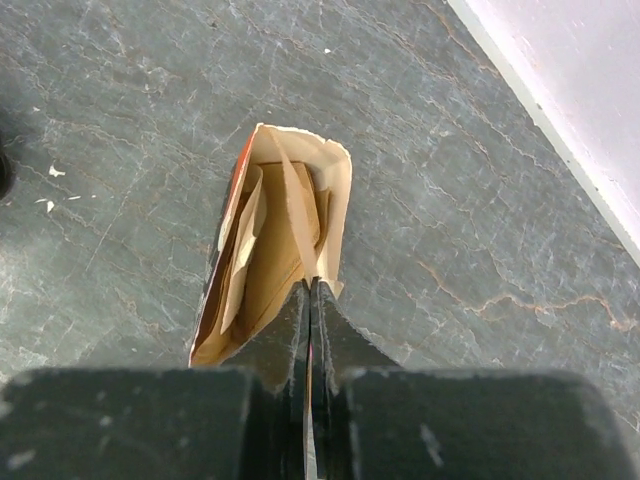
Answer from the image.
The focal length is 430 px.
[request] is the spot at pixel [115, 289] closer than 20 cm to the camera
Answer yes or no.
[reply] No.
[request] Determine whether the spot at pixel [305, 170] or the spot at pixel [533, 232] is closer to the camera.
[reply] The spot at pixel [305, 170].
[request] How far is the spot at pixel [611, 133] from me, looking through this camera?
[reply] 39.8 cm.
[request] How far is the spot at pixel [118, 253] from the spot at pixel [542, 333]?
[reply] 39.0 cm.
[request] What depth would a depth sensor at the camera report for the spot at pixel [118, 253]?
[reply] 32.2 cm.
